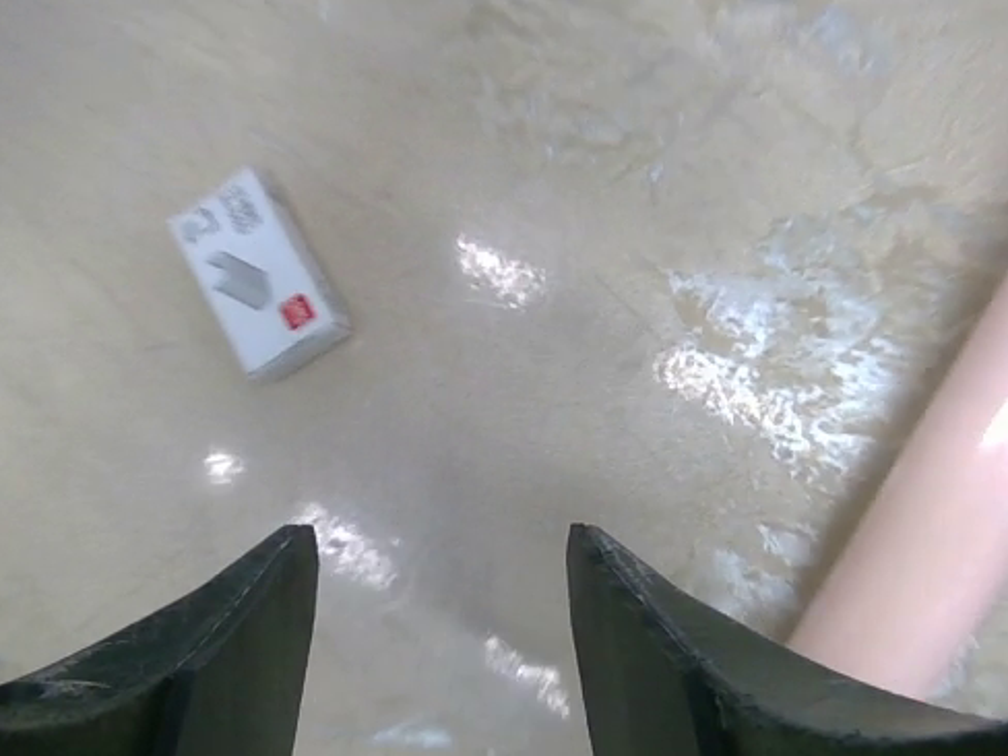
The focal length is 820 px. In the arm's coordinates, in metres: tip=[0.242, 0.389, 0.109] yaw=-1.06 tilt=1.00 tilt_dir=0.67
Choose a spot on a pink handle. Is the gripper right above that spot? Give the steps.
Pink handle: at (992, 459)
Going straight down, the gripper lands at: (514, 539)
Gap right in the image ≈ 0.113 m
Gap up in the image ≈ 0.018 m
Image right, in the arm's axes = (cos(yaw), sin(yaw)) = (cos(-1.06), sin(-1.06)) = (0.489, -0.872)
Image up, in the arm's axes = (-sin(yaw), cos(yaw)) = (0.872, 0.489)
Move = gap right × image right + gap up × image up = 0.113 × (0.489, -0.872) + 0.018 × (0.872, 0.489) = (0.071, -0.090) m
Target = tip + move = (0.242, 0.389) + (0.071, -0.090) = (0.313, 0.299) m
Distance to move = √(0.071² + (-0.090)²) = 0.115 m
Lined up (within 0.02 m)? 0.115 ≥ 0.02, so no
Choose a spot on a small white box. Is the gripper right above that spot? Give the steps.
Small white box: at (279, 315)
Going straight down, the gripper lands at: (514, 539)
Gap right in the image ≈ -0.062 m
Gap up in the image ≈ 0.063 m
Image right, in the arm's axes = (cos(yaw), sin(yaw)) = (cos(-1.06), sin(-1.06)) = (0.489, -0.872)
Image up, in the arm's axes = (-sin(yaw), cos(yaw)) = (0.872, 0.489)
Move = gap right × image right + gap up × image up = -0.062 × (0.489, -0.872) + 0.063 × (0.872, 0.489) = (0.025, 0.085) m
Target = tip + move = (0.242, 0.389) + (0.025, 0.085) = (0.267, 0.474) m
Distance to move = √(0.025² + 0.085²) = 0.089 m
Lined up (within 0.02 m)? 0.089 ≥ 0.02, so no
